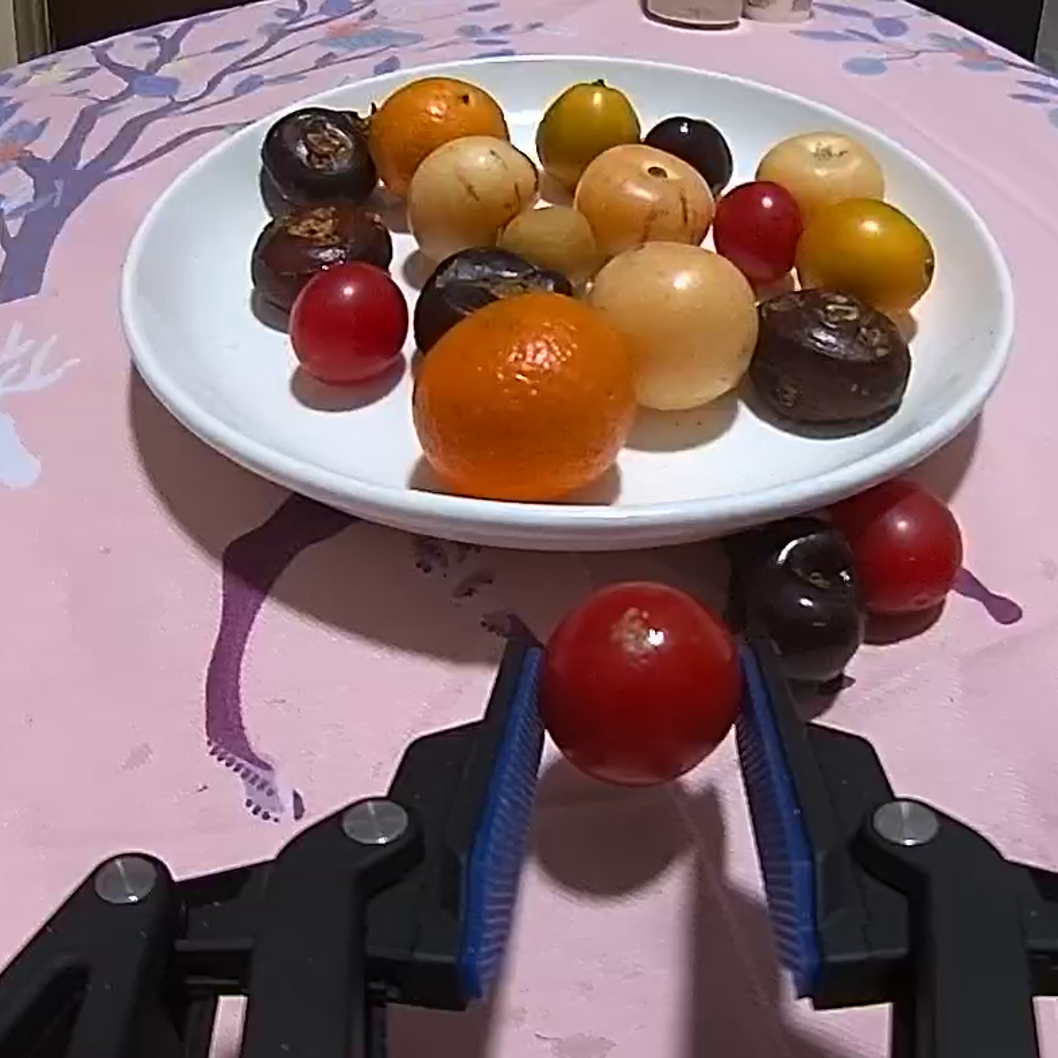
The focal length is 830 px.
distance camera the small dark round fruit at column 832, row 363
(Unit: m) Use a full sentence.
The small dark round fruit at column 832, row 363 has a depth from the camera of 0.193 m.

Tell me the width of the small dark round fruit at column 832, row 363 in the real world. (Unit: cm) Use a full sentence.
The width of the small dark round fruit at column 832, row 363 is 3.9 cm.

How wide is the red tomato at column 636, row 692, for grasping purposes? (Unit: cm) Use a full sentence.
To fit around the red tomato at column 636, row 692, the fingers should spread 2.8 cm.

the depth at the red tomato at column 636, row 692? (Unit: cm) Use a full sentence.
The estimated depth of the red tomato at column 636, row 692 from the camera is 10.7 cm.

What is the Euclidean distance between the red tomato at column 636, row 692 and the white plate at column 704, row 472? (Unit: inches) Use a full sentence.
The vector from the red tomato at column 636, row 692 to the white plate at column 704, row 472 has a length of 3.6 in.

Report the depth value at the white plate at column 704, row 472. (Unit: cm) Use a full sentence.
The depth of the white plate at column 704, row 472 is 19.2 cm.

